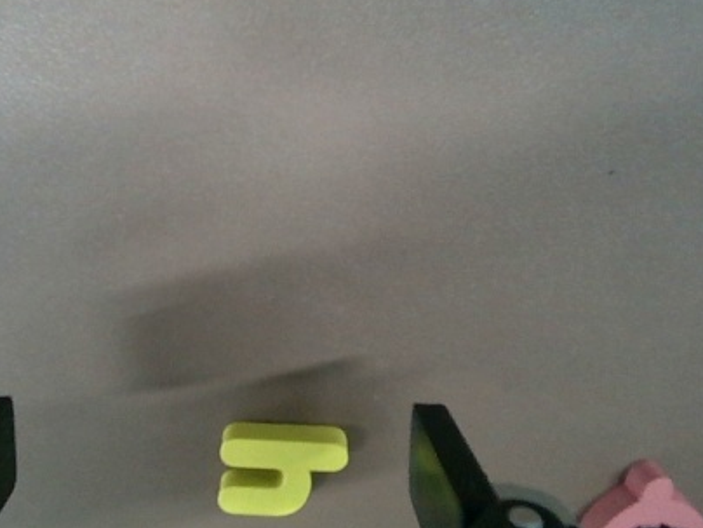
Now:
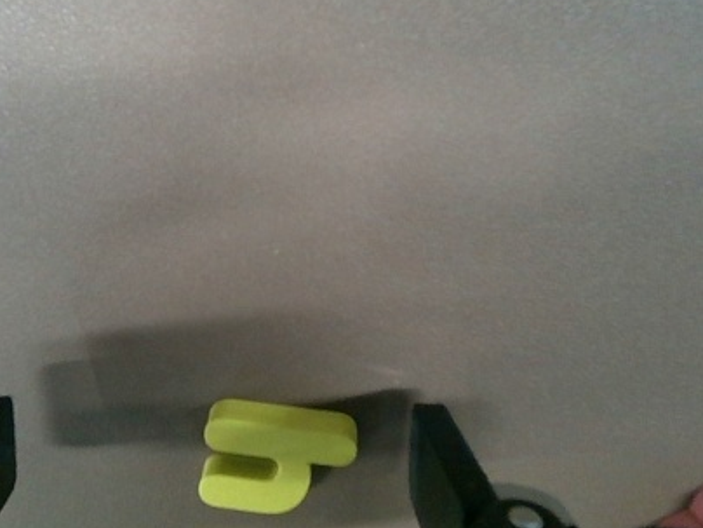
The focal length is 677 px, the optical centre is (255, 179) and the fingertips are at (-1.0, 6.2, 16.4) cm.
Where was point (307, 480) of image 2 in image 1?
[308, 485]
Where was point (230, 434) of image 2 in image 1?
[242, 452]
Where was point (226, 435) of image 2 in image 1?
[239, 453]
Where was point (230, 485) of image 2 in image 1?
[244, 494]
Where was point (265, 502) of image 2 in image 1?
[274, 507]
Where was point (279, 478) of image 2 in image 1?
[285, 485]
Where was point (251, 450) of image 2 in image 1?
[260, 463]
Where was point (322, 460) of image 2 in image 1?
[320, 467]
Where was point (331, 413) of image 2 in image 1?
[327, 426]
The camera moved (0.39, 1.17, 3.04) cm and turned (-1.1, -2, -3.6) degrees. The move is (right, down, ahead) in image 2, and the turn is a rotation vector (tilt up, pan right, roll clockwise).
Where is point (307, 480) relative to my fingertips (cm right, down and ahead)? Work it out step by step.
In image 1: (308, 485)
Lens distortion: small
Without the rotation = (308, 485) rotated by (1.1, 2, 3.6) degrees = (312, 474)
Parallax in y = 474 − 480 = -6 px, too small to triangulate
Estimated depth ≈ 15.0 cm
Right of the camera = (x − centre x) × depth / focal length = (307 − 255) × 15.0 / 677 = 1.2 cm
Down from the camera = (y − centre y) × depth / focal length = (480 − 179) × 15.0 / 677 = 6.7 cm
From the fingertips = (right, down, depth) − fingertips = (1.2, 6.7, 15.0) − (-1.0, 6.2, 16.4) = (2.2, 0.5, -1.4) cm
Is that point where the fingertips would close? maybe
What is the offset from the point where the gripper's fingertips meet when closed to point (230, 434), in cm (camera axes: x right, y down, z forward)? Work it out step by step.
In image 1: (242, 452)
Lens distortion: small
Without the rotation = (242, 452) rotated by (1.1, 2, 3.6) degrees = (249, 436)
Parallax in x = 249 − 230 = 19 px
Pixels from centre = 249 − 255 = -6 px
Depth = (focal length × move right − pixels from centre × move ahead) / parallax = (677 × 0.39 − (-6) × 3.04) / 19 = (264.03 − (-18.24)) / 19 = 282.27 / 19 = 14.9 cm
Right of the camera = (x − centre x) × depth / focal length = (230 − 255) × 14.9 / 677 = -0.6 cm
Down from the camera = (y − centre y) × depth / focal length = (434 − 179) × 14.9 / 677 = 5.6 cm
From the fingertips = (right, down, depth) − fingertips = (-0.6, 5.6, 14.9) − (-1.0, 6.2, 16.4) = (0.4, -0.6, -1.5) cm
Is that point where the fingertips would close? yes
